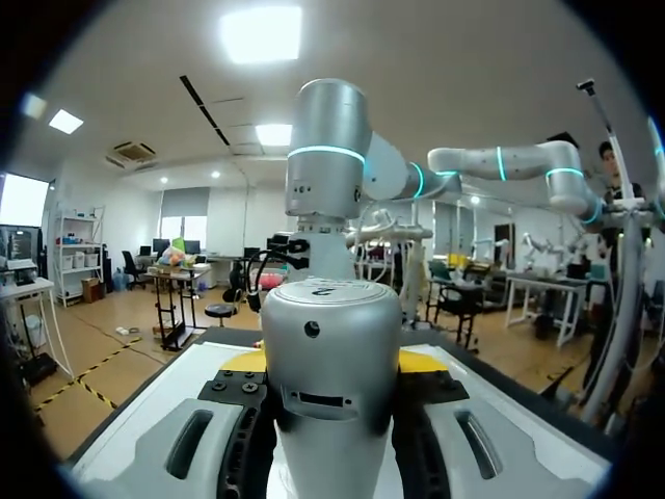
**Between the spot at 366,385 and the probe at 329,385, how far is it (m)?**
0.012 m

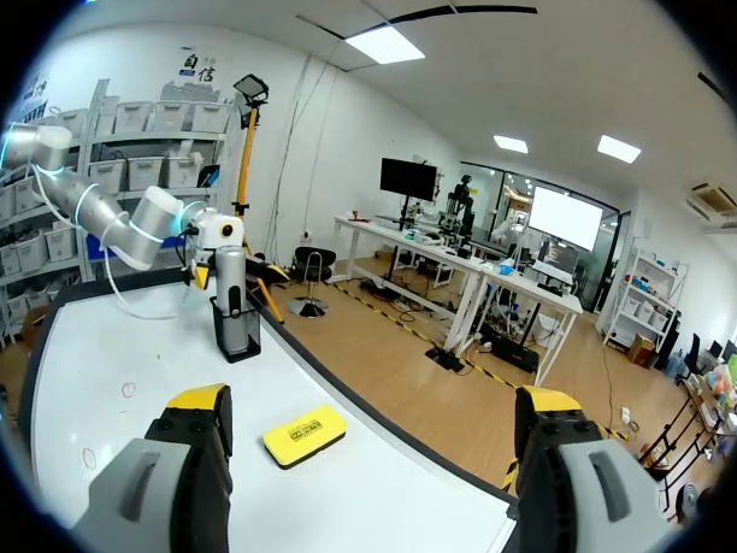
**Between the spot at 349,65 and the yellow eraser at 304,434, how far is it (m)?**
3.525 m

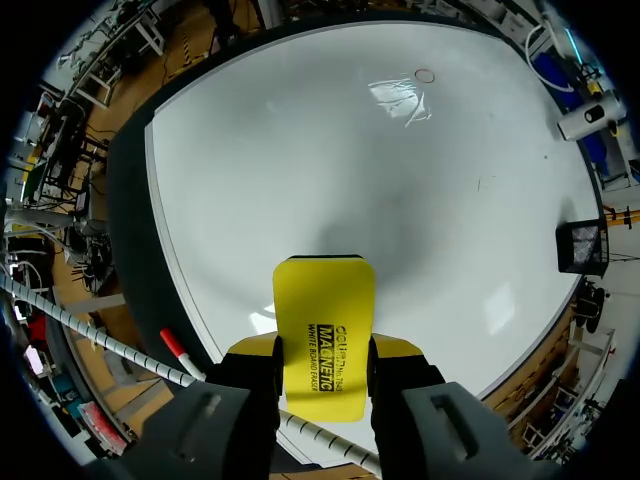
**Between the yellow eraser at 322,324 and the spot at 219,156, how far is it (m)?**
0.196 m

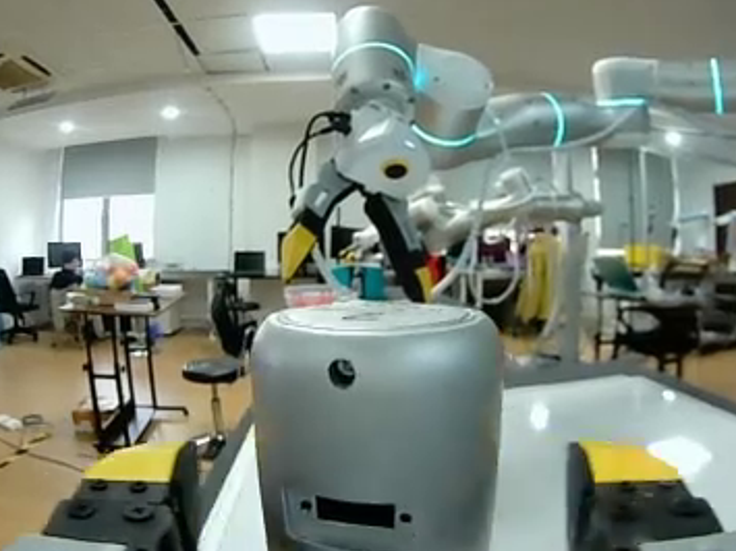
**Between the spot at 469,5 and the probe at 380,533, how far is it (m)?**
3.149 m

